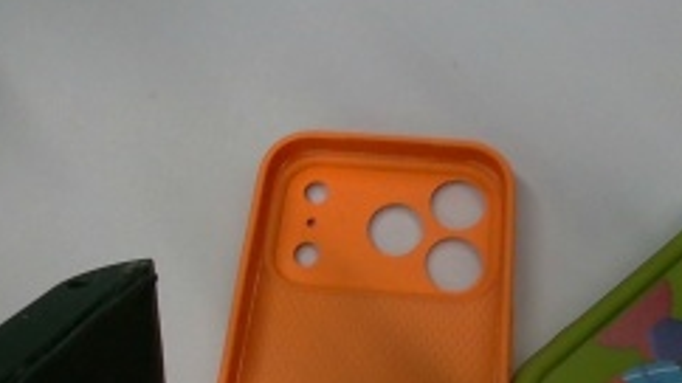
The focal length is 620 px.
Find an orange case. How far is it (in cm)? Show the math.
Location: (364, 361)
Edge pixels: (227, 350), (511, 362)
Size in the image = sqrt((511 - 227)^2 + (362 - 350)^2) = 284 px
Physical size: about 7.7 cm
Distance from the camera = focal length * physical size / size in the image = 620 * 7.7 / 284 = 16.8 cm
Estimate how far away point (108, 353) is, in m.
0.07
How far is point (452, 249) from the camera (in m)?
0.18
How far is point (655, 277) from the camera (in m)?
0.17
